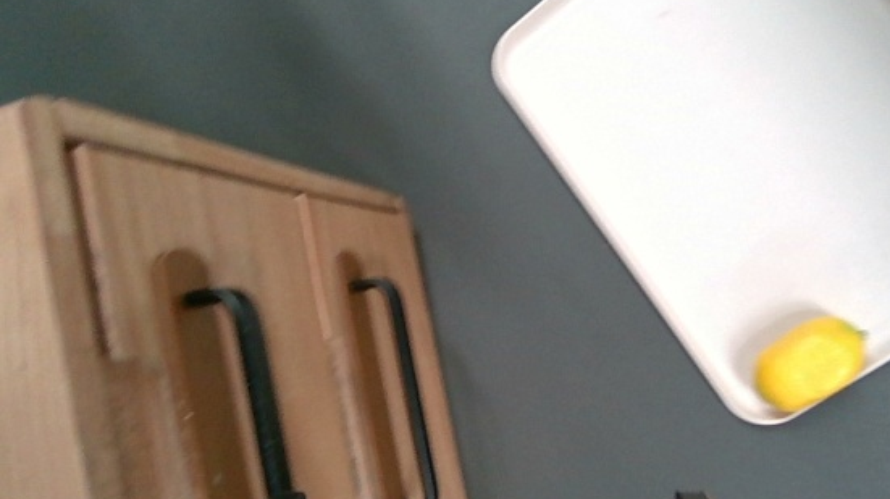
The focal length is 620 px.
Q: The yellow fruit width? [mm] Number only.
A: 50
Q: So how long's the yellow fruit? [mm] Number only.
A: 82
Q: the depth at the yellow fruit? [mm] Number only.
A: 432
